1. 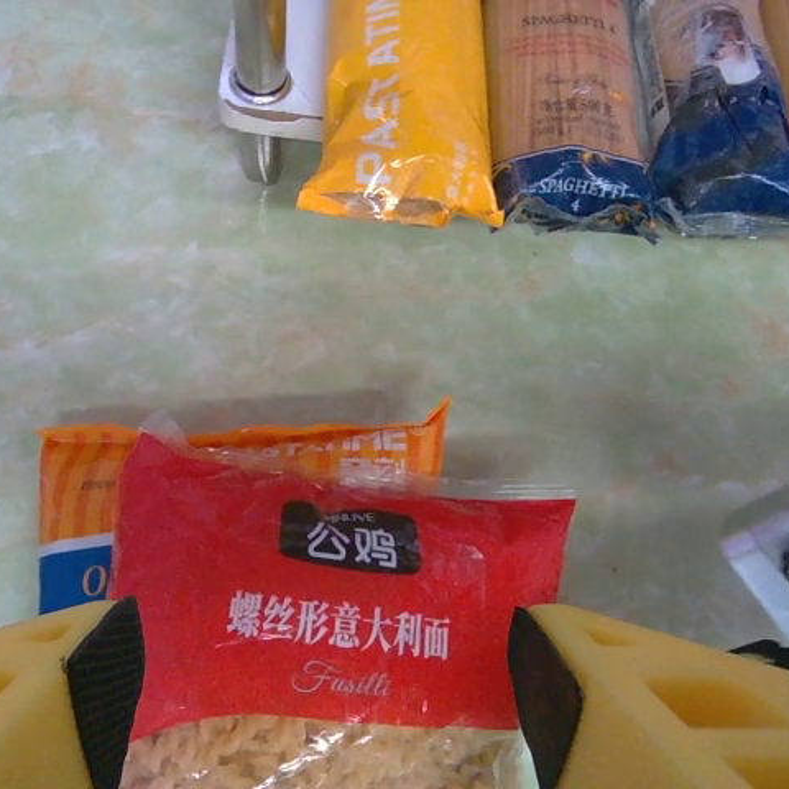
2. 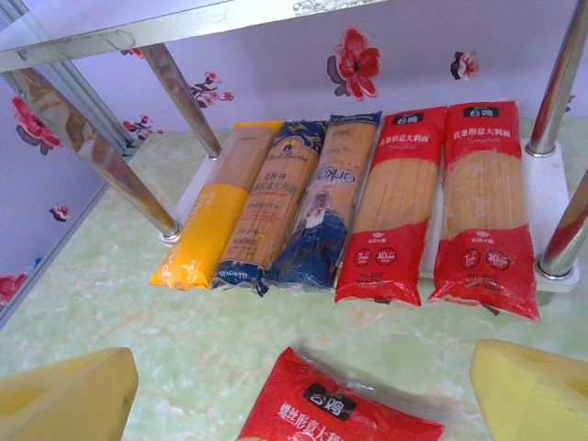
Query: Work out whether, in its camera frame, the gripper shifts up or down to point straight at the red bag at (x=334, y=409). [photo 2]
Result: down
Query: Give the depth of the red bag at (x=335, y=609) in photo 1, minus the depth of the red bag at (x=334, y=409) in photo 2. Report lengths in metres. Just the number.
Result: -0.118
